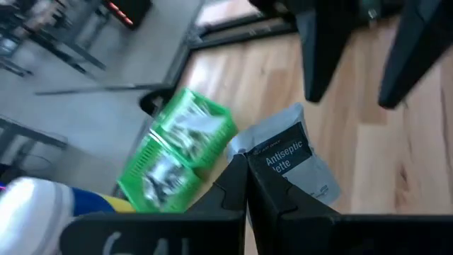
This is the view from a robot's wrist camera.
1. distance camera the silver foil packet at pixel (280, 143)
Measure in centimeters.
The depth is 10.8 centimeters.
